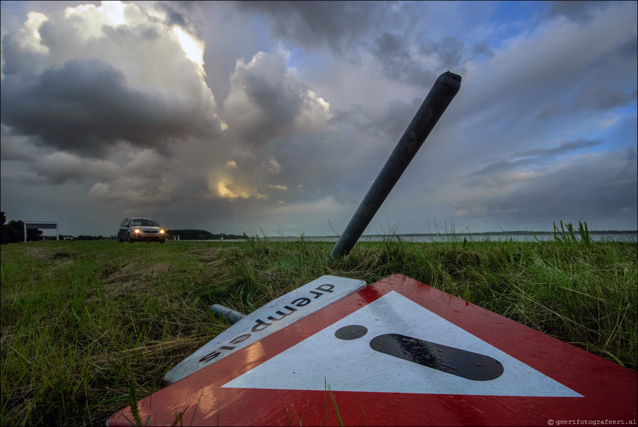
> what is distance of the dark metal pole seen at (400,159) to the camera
That's 1.792 m.
